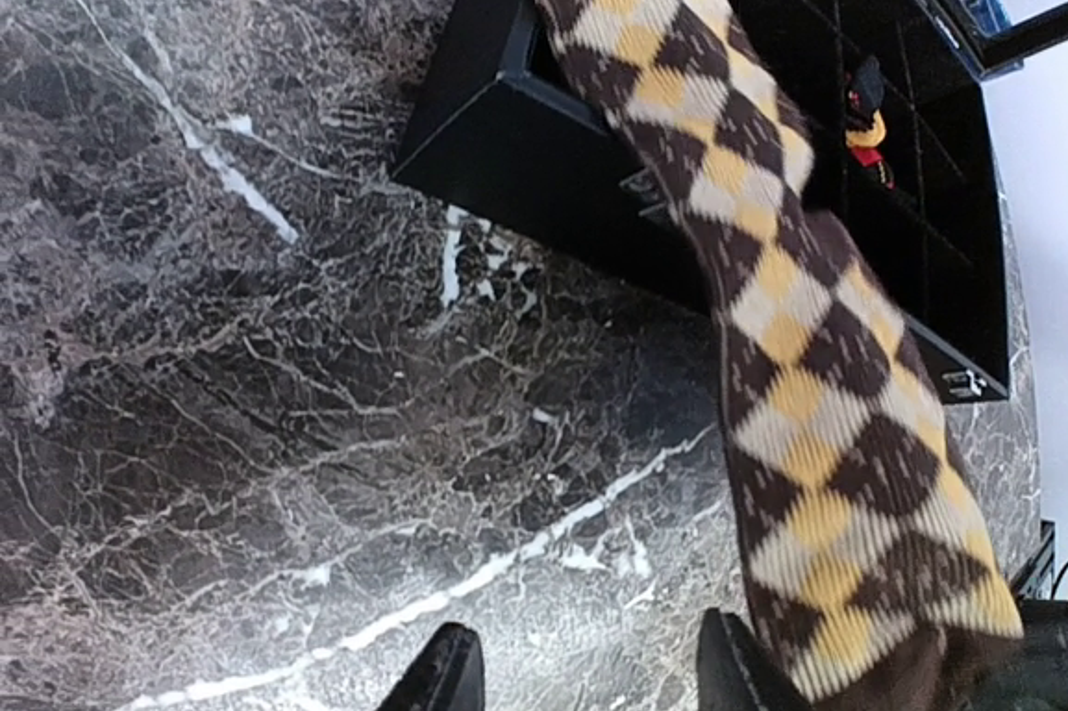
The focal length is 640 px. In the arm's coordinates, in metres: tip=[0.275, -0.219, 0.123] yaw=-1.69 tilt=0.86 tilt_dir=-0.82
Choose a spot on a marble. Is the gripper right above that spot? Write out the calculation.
Marble: at (322, 419)
Going straight down, the gripper lands at: (372, 545)
Gap right in the picture ≈ -0.016 m
Gap up in the picture ≈ 0.038 m
Picture right, in the arm's axes = (cos(yaw), sin(yaw)) = (cos(-1.69), sin(-1.69)) = (-0.119, -0.993)
Picture up, in the arm's axes = (-sin(yaw), cos(yaw)) = (0.993, -0.119)
Move = gap right × picture right + gap up × picture up = -0.016 × (-0.119, -0.993) + 0.038 × (0.993, -0.119) = (0.040, 0.011) m
Target = tip + move = (0.275, -0.219) + (0.040, 0.011) = (0.315, -0.208) m
Length of the move = √(0.040² + 0.011²) = 0.041 m
Lined up (within 0.02 m)? 0.041 ≥ 0.02, so no
